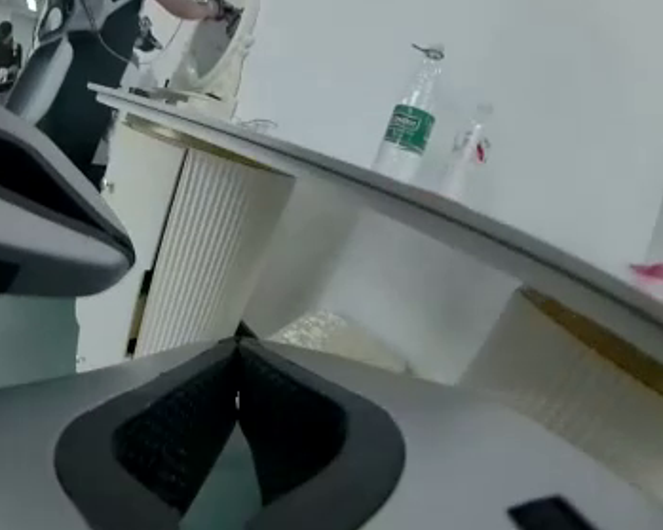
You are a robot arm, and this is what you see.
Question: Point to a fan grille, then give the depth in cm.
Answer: This image doesn't seem to have a fan grille in it.

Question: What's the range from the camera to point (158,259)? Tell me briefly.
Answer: 43 centimetres or so.

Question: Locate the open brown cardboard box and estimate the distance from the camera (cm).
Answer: I don't see an open brown cardboard box.

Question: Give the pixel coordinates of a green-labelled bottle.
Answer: (409,118)

